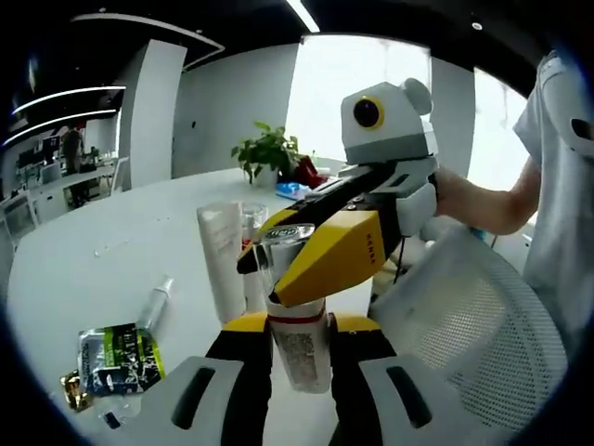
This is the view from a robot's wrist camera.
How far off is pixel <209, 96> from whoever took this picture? Looks like 245.7 centimeters.
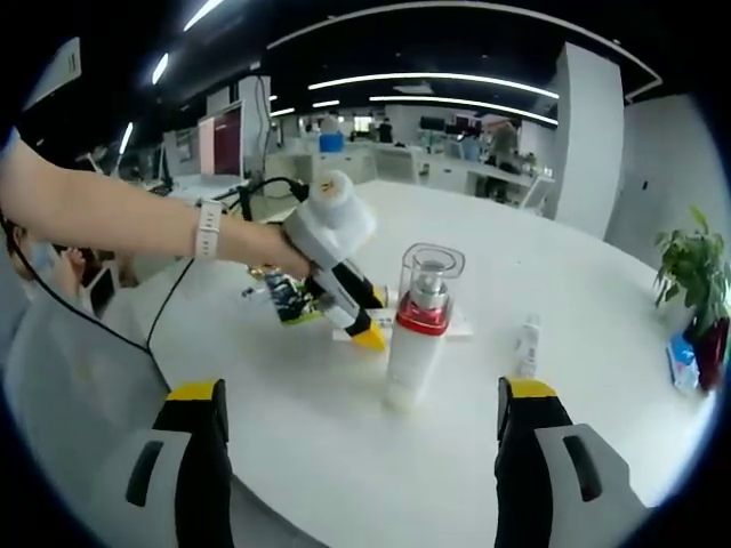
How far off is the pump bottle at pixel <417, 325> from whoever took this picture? Looks like 15.8 centimeters.
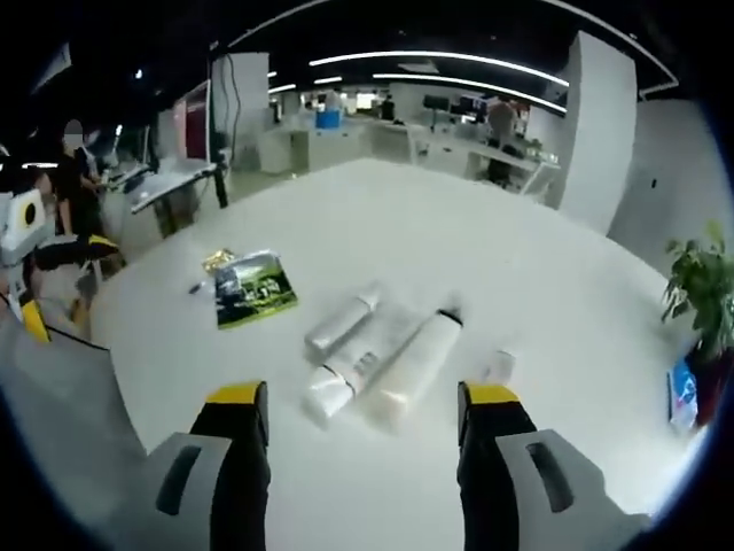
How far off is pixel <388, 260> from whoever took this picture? Looks like 40.9 centimeters.
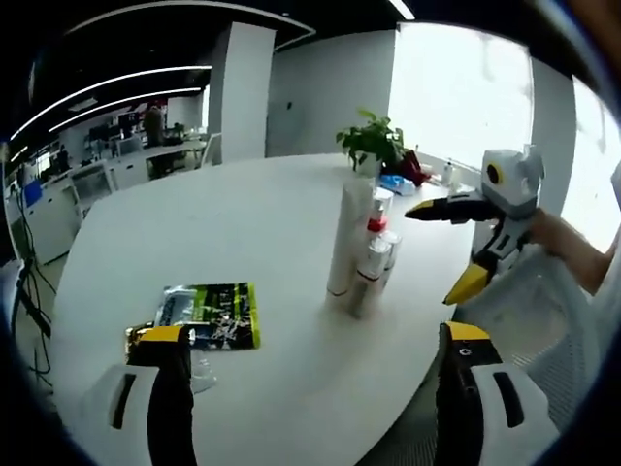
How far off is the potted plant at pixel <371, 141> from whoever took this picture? Looks like 91.8 centimeters.
